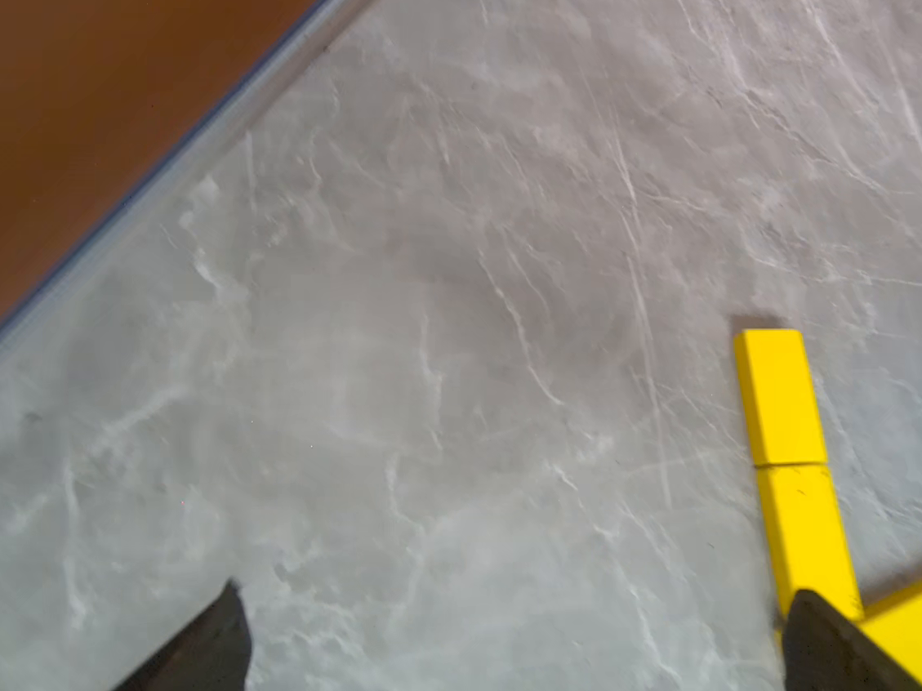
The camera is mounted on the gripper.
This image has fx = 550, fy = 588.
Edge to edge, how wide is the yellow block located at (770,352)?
About 3.4 centimetres.
